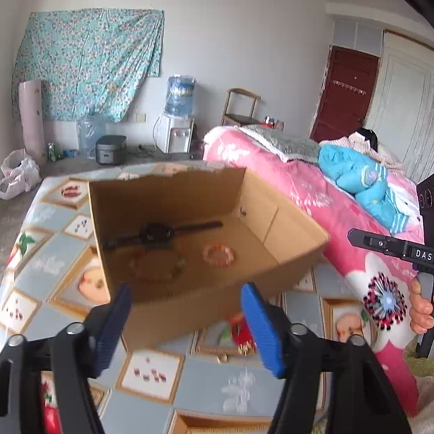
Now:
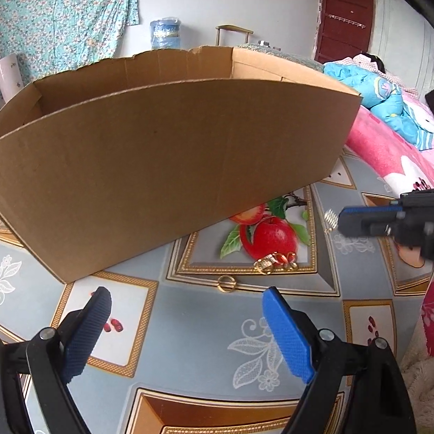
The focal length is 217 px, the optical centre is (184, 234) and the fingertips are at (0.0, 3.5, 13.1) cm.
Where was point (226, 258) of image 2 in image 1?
[223, 344]
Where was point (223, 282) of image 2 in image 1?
[220, 357]
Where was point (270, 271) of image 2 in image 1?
[246, 353]
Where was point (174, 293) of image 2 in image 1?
[194, 362]
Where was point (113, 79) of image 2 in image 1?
[154, 192]
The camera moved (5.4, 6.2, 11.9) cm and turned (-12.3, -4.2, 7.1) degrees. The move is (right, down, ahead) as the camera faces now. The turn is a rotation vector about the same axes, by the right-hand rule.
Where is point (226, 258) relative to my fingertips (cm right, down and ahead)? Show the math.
Same point in image 1: (223, 344)
Lens distortion: too large to triangulate
Depth ≈ 15.9 cm
Right of the camera = (x - centre x) × depth / focal length = (226 - 184) × 15.9 / 217 = 3.1 cm
Down from the camera = (y - centre y) × depth / focal length = (258 - 234) × 15.9 / 217 = 1.8 cm
Offset = (right, down, depth) - fingertips = (3.1, 1.8, 15.9) - (0.0, 3.5, 13.1) = (3.1, -1.7, 2.8) cm
Would closing now pinch that exact spot? no
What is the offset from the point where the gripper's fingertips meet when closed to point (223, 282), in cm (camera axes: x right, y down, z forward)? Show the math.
Same point in image 1: (220, 357)
Lens distortion: too large to triangulate
Depth ≈ 14.8 cm
Right of the camera = (x - centre x) × depth / focal length = (223 - 184) × 14.8 / 217 = 2.7 cm
Down from the camera = (y - centre y) × depth / focal length = (282 - 234) × 14.8 / 217 = 3.3 cm
Offset = (right, down, depth) - fingertips = (2.7, 3.3, 14.8) - (0.0, 3.5, 13.1) = (2.7, -0.2, 1.7) cm
Would closing now pinch that exact spot? no
